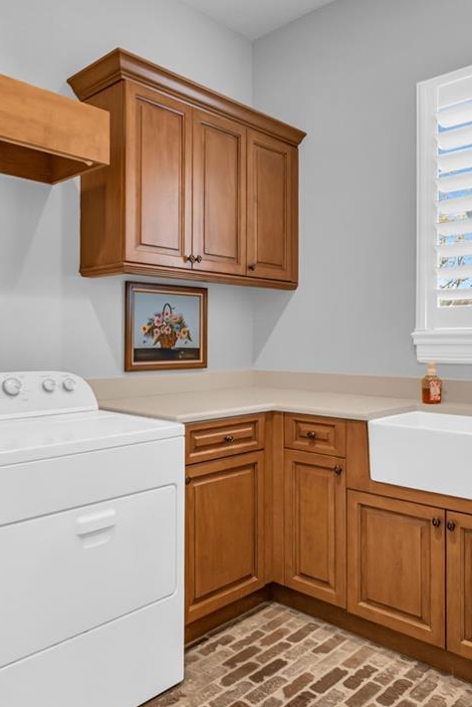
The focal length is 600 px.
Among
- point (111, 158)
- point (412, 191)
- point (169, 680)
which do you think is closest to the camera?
point (169, 680)

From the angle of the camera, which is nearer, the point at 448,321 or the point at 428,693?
the point at 428,693

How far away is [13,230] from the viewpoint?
2356mm

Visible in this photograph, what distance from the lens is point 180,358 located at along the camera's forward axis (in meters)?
3.05

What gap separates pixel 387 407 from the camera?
101 inches

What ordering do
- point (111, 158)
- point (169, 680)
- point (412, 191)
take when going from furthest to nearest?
point (412, 191)
point (111, 158)
point (169, 680)

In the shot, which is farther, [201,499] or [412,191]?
[412,191]

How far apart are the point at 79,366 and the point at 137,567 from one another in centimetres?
100

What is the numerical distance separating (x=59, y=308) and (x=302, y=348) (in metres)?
1.39

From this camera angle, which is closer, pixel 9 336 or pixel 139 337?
pixel 9 336

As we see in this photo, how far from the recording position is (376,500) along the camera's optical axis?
236 centimetres

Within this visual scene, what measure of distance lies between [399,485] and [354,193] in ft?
5.12

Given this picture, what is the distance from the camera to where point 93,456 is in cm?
177

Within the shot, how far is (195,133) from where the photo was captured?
2702mm

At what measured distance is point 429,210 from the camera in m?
2.81

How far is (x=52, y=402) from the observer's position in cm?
224

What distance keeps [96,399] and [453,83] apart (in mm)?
2112

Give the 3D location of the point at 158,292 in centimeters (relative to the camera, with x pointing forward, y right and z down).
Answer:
(293, -39, -30)

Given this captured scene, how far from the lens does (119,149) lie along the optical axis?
2.39m

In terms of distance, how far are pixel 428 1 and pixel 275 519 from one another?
2476 mm

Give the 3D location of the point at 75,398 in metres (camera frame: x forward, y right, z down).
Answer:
(2.32, -0.64, 0.18)

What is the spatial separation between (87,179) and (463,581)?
7.00ft

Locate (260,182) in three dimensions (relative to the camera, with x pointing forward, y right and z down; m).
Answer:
(3.10, 0.12, -0.88)
